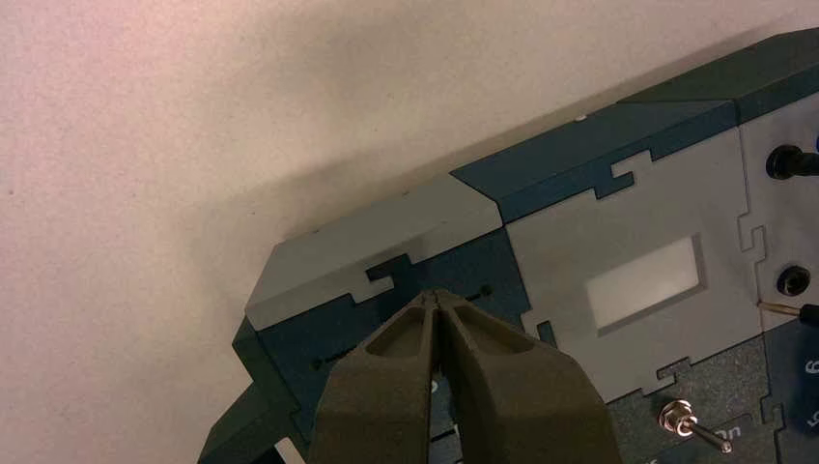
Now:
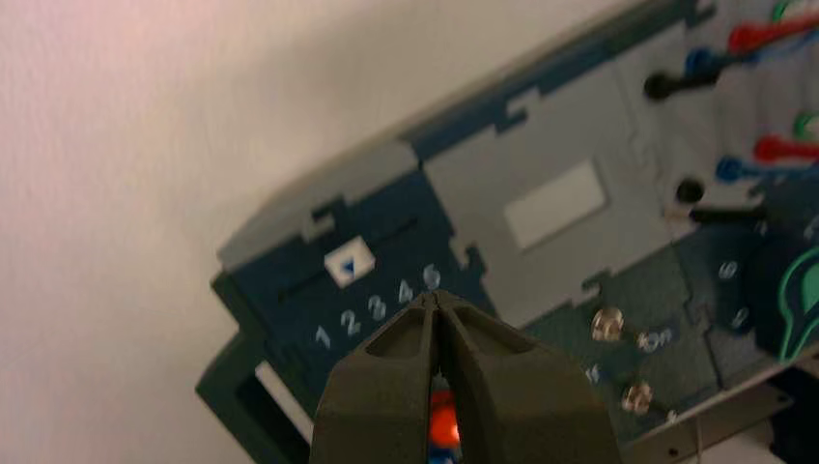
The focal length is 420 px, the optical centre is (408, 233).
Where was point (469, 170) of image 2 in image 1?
[558, 236]
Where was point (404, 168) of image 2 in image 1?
[485, 229]
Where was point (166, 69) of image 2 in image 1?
[194, 62]
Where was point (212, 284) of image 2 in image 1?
[233, 341]
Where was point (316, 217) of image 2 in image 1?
[372, 276]
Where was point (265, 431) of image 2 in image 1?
out of view
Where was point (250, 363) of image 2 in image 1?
[269, 439]
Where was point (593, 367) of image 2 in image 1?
[652, 461]
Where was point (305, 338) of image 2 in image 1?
hidden
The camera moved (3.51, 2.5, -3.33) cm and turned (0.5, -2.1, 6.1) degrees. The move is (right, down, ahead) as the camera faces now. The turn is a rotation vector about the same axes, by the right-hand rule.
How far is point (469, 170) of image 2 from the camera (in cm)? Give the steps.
In image 1: (558, 236)
Lens distortion: small
With the camera's turn undone = (558, 236) rotated by (-0.5, 2.1, -6.1) degrees = (575, 223)
Disparity in x = 575 - 469 = 106 px
Pixels from centre = 575 - 408 = 167 px
Depth = (focal length · move right - pixels from centre · move ahead) / disparity = (420 · 3.51 - 167 · (-3.33)) / 106 = (1474.2 - (-556.11)) / 106 = 2030.31 / 106 = 19.2 cm
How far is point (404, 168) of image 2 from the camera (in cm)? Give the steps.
In image 1: (485, 229)
Lens distortion: small
With the camera's turn undone = (485, 229) rotated by (-0.5, 2.1, -6.1) degrees = (500, 224)
Disparity in x = 500 - 404 = 96 px
Pixels from centre = 500 - 408 = 92 px
Depth = (focal length · move right - pixels from centre · move ahead) / disparity = (420 · 3.51 - 92 · (-3.33)) / 96 = (1474.2 - (-306.36)) / 96 = 1780.56 / 96 = 18.5 cm
